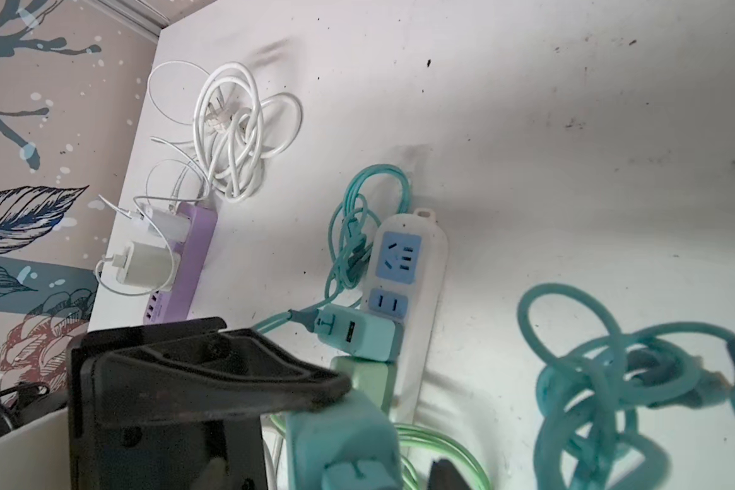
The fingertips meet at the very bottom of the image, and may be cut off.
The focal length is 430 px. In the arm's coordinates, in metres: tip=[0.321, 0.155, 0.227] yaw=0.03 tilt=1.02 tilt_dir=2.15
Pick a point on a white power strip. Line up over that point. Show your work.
White power strip: at (400, 286)
Where the gripper would land: (329, 478)
Error right in the picture ≈ -0.084 m, ignoring height (the point only appears right of the landing spot because of the viewpoint)
Error up in the picture ≈ 0.089 m
Picture right, in the arm's axes = (cos(yaw), sin(yaw)) = (cos(0.03), sin(0.03)) = (1.000, 0.030)
Picture up, in the arm's axes = (-sin(yaw), cos(yaw)) = (-0.030, 1.000)
Move = error right * picture right + error up * picture up = -0.084 * (1.000, 0.030) + 0.089 * (-0.030, 1.000) = (-0.087, 0.086) m
New position = tip + move = (0.321, 0.155) + (-0.087, 0.086) = (0.234, 0.241) m
Length of the move = sqrt((-0.087)^2 + 0.086^2) = 0.122 m
Lined up to begin with (within 0.02 m)? 0.122 >= 0.02, so no
